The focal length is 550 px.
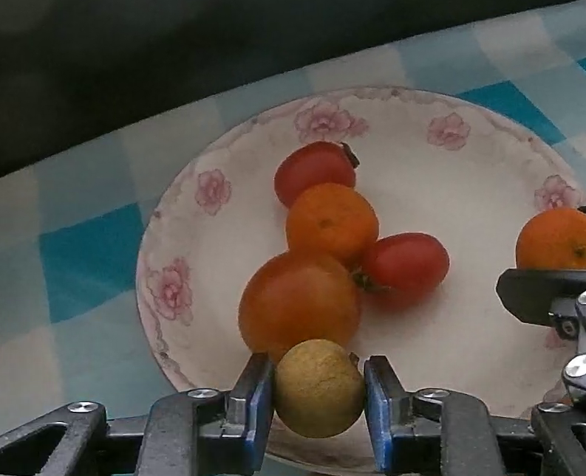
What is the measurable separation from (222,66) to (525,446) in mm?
249

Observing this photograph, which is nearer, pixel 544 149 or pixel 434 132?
pixel 544 149

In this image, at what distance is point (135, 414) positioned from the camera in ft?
0.645

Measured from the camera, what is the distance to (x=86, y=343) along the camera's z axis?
217mm

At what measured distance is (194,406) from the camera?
102mm

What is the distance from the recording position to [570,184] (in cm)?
20.1

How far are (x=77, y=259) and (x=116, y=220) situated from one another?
2.7 cm

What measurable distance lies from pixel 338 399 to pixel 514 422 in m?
0.048

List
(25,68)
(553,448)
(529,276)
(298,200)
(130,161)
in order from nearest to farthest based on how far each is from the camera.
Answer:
(553,448) < (529,276) < (298,200) < (25,68) < (130,161)

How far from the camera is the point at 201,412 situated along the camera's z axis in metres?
0.105

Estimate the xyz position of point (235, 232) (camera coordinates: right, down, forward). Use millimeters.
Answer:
(-24, -3, 233)

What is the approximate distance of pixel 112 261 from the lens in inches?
9.56

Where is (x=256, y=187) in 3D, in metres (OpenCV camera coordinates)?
(-0.016, -0.022, 0.245)

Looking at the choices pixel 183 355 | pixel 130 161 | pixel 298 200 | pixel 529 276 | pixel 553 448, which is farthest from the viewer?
pixel 130 161

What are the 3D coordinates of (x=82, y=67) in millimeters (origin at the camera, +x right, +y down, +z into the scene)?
(-106, -85, 255)

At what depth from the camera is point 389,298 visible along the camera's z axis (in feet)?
0.658

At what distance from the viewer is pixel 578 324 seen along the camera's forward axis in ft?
0.399

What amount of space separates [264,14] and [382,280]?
0.519 ft

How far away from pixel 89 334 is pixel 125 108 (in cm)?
12.7

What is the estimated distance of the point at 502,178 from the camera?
227 millimetres

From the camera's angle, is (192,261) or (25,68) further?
(25,68)

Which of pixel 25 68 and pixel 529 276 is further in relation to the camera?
pixel 25 68
